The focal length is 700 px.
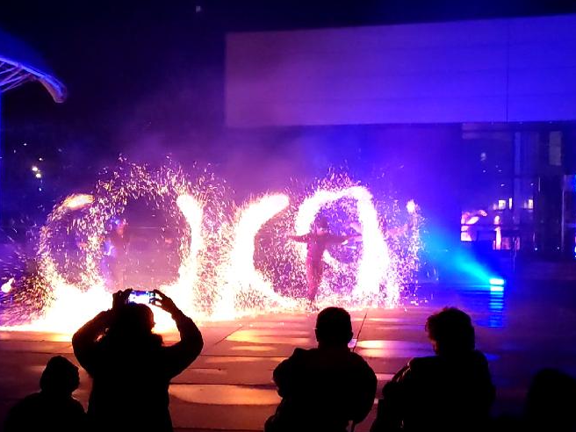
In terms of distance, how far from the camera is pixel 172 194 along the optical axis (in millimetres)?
38877

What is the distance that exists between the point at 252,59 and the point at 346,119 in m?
4.21

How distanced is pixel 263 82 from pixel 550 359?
1893 cm

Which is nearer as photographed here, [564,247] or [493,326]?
[493,326]

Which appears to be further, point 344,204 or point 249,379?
point 344,204

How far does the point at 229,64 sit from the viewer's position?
86.4ft

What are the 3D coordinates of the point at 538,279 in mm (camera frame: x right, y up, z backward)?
(8358, -2121, -23058)

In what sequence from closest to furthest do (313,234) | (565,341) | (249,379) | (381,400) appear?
(381,400), (249,379), (565,341), (313,234)

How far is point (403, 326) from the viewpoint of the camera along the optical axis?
11.6 metres

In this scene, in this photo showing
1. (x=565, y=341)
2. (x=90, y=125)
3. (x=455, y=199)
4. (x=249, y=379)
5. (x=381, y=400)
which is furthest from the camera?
(x=90, y=125)

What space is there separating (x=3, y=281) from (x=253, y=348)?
976 cm

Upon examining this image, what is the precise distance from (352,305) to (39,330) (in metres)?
6.54

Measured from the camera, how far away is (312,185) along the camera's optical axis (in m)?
26.4

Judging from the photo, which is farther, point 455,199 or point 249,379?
point 455,199

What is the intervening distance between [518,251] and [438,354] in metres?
24.0

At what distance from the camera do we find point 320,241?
13844 millimetres

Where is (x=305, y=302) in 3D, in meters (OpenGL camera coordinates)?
(0.37, -1.87, -15.04)

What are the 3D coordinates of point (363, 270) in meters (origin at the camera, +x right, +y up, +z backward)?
(1.95, -1.40, -18.03)

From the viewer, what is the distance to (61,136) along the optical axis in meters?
36.5

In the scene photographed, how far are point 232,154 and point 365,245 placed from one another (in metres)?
10.8

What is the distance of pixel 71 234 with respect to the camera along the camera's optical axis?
26153mm

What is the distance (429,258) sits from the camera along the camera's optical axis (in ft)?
82.5

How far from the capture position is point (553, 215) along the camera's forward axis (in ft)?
86.4
